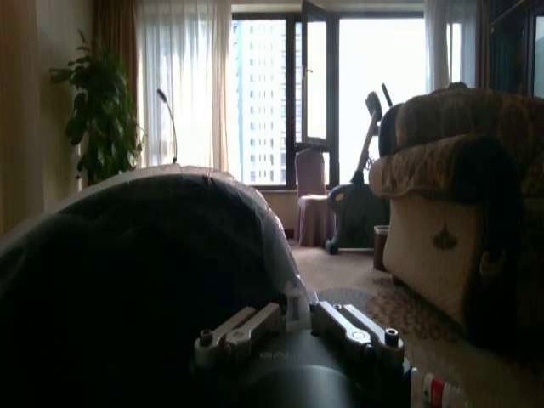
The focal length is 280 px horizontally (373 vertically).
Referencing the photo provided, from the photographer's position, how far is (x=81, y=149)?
3.07 m

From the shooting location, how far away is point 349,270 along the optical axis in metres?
2.15

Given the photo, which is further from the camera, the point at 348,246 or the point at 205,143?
the point at 205,143

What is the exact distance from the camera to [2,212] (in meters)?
2.56

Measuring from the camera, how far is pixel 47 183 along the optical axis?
263.3cm

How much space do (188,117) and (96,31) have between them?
4.320 feet

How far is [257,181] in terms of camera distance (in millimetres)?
3688

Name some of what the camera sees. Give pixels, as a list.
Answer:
- bin [144,272]

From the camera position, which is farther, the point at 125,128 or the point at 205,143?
the point at 205,143

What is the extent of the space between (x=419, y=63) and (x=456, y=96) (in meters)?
2.43

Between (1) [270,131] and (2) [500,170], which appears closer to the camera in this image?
(2) [500,170]

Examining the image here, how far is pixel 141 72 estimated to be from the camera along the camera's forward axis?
3.52m

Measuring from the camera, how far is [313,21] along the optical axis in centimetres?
360.5

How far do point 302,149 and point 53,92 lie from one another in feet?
9.14

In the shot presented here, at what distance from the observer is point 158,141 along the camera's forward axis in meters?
3.54

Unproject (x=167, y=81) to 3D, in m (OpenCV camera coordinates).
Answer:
(-1.378, -1.235, 3.552)

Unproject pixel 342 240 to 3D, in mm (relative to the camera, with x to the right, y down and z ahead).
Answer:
(689, 240, 2819)

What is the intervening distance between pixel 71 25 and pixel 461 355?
13.111 ft
